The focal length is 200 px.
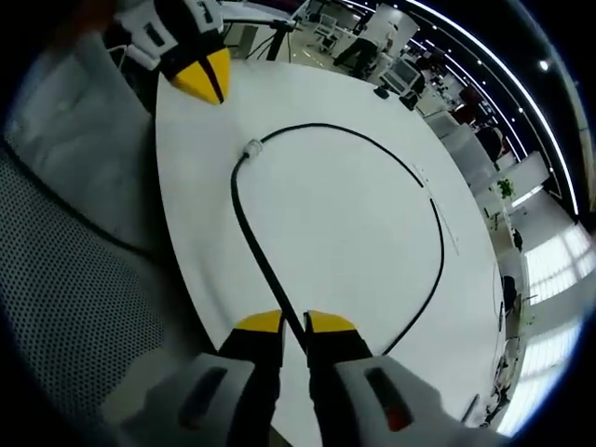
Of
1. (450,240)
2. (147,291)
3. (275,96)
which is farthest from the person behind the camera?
(450,240)

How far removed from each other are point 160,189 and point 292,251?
0.182 meters

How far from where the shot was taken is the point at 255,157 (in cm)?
26.2

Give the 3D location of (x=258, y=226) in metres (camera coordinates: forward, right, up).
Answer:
(0.225, -0.047, -0.001)

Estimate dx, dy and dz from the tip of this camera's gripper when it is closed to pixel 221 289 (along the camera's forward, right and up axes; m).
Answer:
(0.058, -0.083, -0.003)

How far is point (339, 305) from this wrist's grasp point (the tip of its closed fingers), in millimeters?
116

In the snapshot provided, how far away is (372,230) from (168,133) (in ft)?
1.140

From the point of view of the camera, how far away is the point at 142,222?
6.58 inches

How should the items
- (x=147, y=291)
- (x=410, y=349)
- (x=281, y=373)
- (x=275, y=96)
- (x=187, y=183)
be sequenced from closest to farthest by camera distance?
(x=147, y=291), (x=281, y=373), (x=187, y=183), (x=410, y=349), (x=275, y=96)

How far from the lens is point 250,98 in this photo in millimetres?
313

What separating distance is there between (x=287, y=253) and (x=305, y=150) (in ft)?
0.583

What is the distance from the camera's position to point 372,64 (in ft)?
8.081

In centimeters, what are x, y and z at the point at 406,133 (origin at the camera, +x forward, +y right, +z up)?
(55.0, 37.0, 31.8)

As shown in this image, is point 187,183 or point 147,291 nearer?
point 147,291

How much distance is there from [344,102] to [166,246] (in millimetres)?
519

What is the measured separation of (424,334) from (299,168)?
1.182 feet

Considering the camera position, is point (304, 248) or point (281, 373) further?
point (304, 248)

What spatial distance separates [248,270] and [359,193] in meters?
0.219

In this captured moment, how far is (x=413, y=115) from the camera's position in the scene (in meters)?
0.736

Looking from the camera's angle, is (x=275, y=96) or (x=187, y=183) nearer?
(x=187, y=183)

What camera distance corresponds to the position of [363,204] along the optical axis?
0.308 metres

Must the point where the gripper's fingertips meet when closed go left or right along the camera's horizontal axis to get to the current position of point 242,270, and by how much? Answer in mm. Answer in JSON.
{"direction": "left", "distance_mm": 63}

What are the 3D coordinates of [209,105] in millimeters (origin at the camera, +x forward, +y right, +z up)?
(269, -155, 208)

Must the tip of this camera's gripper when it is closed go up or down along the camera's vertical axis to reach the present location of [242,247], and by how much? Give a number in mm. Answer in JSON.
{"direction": "up", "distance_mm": 39}

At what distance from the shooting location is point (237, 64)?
1.178 feet

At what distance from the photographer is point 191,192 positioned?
0.207 metres

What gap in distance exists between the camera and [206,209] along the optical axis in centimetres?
20.8
